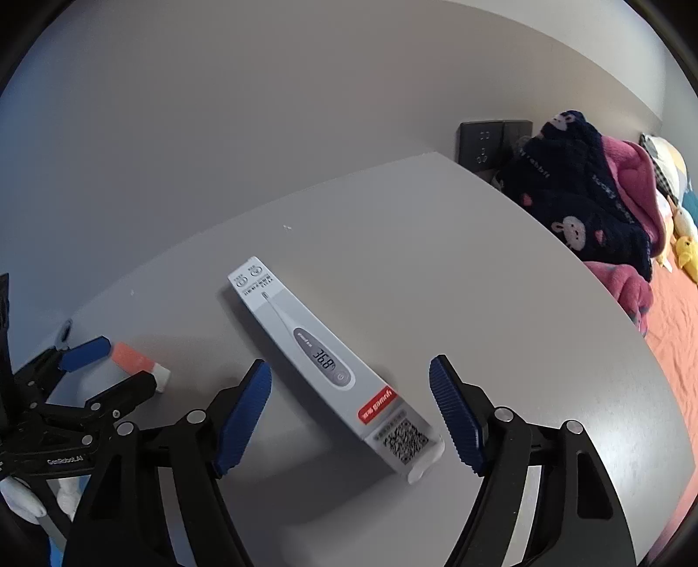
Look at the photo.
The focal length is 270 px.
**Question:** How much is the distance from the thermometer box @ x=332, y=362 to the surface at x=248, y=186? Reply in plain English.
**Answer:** 219 mm or so.

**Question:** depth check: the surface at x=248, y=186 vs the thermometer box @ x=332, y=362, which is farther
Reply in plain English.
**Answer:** I think the surface at x=248, y=186.

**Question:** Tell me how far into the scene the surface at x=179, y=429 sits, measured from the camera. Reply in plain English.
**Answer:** Roughly 62 mm.

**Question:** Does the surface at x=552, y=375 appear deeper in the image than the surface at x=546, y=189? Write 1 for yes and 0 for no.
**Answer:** 0

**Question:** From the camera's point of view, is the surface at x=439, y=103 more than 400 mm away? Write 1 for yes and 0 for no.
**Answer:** 0

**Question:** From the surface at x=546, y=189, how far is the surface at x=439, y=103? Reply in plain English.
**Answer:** About 180 mm, straight-line.

